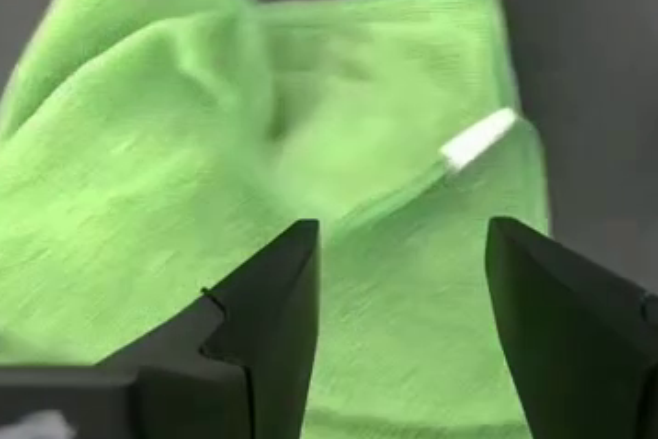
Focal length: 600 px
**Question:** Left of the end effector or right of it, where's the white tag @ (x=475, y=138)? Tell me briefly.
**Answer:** Right!

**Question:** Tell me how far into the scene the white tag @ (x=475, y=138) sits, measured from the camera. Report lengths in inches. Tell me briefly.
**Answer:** 7.9 inches.

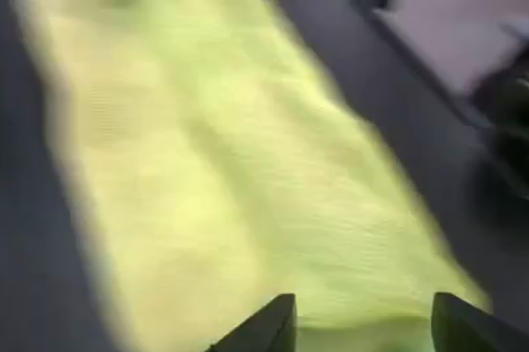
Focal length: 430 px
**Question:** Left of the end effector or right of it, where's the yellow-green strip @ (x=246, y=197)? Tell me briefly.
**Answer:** Left!

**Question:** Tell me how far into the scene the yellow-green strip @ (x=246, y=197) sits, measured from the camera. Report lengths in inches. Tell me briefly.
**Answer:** 6.6 inches.

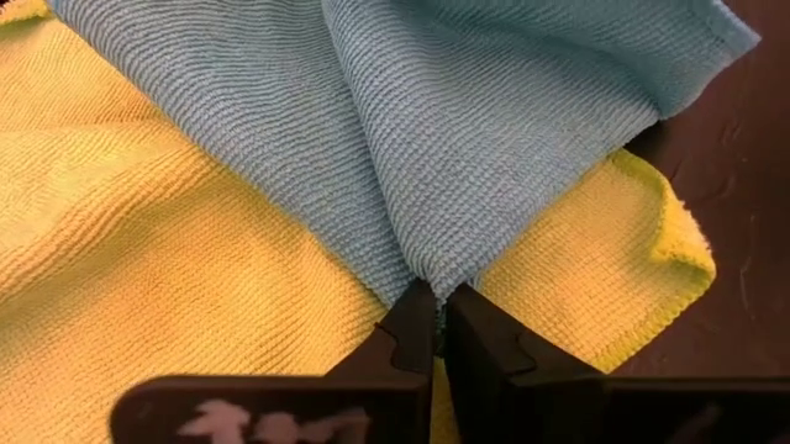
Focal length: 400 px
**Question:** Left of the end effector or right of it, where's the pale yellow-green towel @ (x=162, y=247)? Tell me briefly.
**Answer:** Left!

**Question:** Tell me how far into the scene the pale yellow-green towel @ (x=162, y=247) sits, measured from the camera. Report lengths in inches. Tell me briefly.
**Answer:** 4.8 inches.

